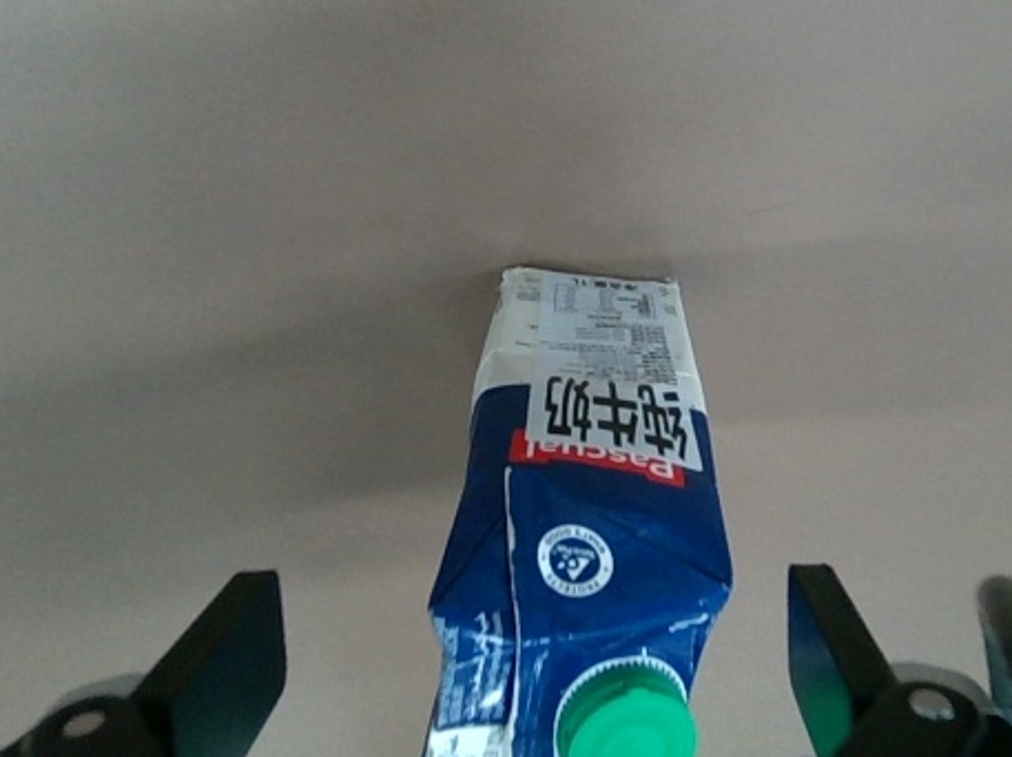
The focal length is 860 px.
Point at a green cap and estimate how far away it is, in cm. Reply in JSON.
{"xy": [623, 724], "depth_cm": 18.5}
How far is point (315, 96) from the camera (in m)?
0.33
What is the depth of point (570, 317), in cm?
32.5
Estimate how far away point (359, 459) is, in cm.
39.7
